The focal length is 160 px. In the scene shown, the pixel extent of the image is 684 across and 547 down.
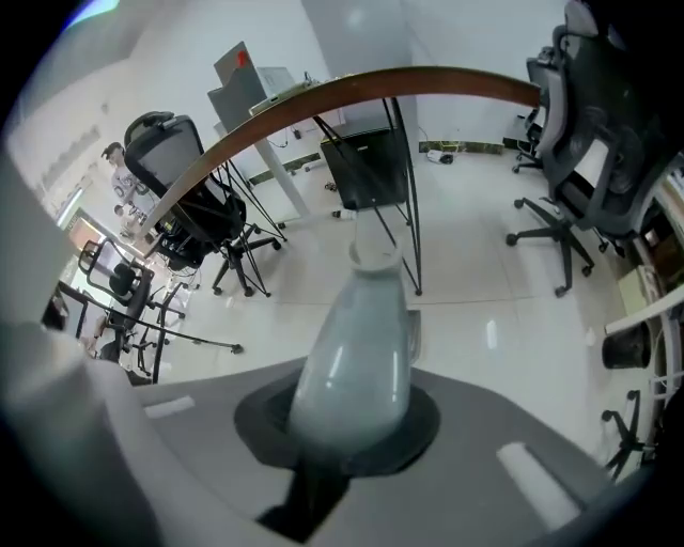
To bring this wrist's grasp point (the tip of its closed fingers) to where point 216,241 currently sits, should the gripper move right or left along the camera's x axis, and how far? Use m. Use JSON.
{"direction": "left", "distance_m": 0.654}

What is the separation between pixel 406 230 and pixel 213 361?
4.940 feet

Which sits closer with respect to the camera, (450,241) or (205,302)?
(450,241)

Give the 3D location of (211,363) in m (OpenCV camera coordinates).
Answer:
(-0.893, 0.603, 0.826)

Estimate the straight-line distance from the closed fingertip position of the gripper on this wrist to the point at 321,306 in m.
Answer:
0.74

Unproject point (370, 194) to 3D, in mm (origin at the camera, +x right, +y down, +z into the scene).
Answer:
(174, -512, 965)

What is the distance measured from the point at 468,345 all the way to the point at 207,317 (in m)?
1.66

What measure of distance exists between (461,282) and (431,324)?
0.26m

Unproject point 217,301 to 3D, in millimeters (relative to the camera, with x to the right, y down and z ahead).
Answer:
(-990, 214, 1075)

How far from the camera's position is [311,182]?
4.860 feet

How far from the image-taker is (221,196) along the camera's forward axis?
2.308ft

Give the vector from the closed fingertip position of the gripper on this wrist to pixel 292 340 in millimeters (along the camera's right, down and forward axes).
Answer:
(-255, 285, 670)

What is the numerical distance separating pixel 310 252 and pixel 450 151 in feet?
5.22

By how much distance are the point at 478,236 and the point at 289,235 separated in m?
1.25

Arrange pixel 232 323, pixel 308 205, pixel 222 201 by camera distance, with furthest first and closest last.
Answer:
pixel 308 205 → pixel 232 323 → pixel 222 201

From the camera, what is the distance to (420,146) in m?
1.20

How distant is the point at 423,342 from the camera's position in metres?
0.61

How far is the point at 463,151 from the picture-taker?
111.2 centimetres

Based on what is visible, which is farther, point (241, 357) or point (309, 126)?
point (309, 126)

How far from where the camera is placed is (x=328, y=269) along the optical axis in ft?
3.03

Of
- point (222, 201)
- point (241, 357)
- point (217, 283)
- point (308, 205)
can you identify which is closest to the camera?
point (222, 201)

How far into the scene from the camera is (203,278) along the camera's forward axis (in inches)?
50.82

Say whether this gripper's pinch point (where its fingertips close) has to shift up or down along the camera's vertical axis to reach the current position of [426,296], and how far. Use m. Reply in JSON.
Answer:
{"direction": "down", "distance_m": 0.048}

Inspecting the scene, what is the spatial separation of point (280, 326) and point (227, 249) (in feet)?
2.21

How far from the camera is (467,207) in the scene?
84.6 cm

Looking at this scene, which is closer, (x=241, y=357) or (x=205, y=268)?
(x=241, y=357)

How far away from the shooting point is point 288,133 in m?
1.42
